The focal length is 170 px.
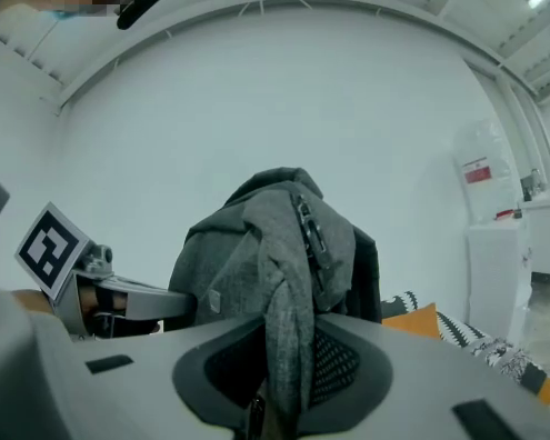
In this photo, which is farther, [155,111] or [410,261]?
[155,111]

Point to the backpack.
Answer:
[268, 249]

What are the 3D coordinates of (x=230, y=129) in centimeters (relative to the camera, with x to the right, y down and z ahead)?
(-21.3, -42.9, 73.8)

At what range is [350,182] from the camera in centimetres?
67.8

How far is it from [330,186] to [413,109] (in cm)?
74.3

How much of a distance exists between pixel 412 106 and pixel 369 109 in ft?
1.057

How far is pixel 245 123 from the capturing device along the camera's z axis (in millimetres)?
735

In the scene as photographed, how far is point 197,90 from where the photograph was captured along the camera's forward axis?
2.560 ft

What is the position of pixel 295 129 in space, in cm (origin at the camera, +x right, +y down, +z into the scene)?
(8.8, -41.6, 71.6)

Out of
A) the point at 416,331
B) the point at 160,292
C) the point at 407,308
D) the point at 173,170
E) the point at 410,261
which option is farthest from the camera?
the point at 173,170

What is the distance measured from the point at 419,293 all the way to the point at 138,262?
4.579 ft

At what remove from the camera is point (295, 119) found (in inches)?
28.39

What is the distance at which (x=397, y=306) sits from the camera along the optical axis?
1.847 ft

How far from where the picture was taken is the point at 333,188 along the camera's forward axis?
2.234 ft

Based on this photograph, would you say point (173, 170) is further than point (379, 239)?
Yes

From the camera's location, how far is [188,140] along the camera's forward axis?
0.750 m

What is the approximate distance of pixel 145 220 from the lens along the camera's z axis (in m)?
0.732

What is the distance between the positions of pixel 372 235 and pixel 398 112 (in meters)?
0.695
